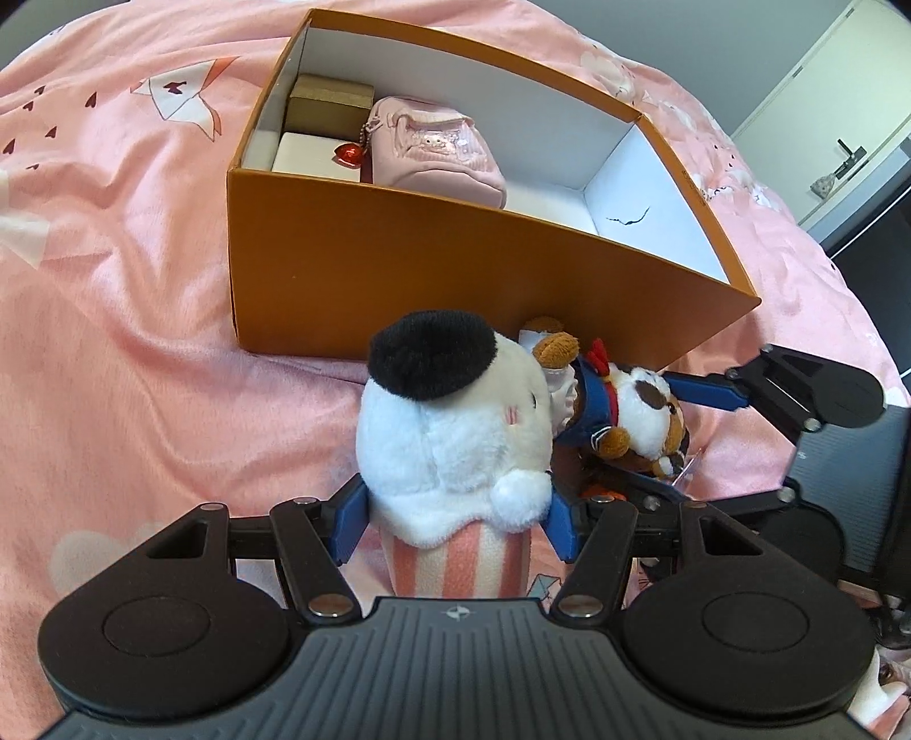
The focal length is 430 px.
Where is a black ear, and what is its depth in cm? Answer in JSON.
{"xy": [428, 356], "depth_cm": 11.0}
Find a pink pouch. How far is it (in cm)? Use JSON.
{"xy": [425, 147], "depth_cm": 25.6}
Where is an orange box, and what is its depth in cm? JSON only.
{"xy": [605, 240], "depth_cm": 16.5}
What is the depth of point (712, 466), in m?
0.268
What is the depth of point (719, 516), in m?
0.083
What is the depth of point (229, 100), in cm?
25.3
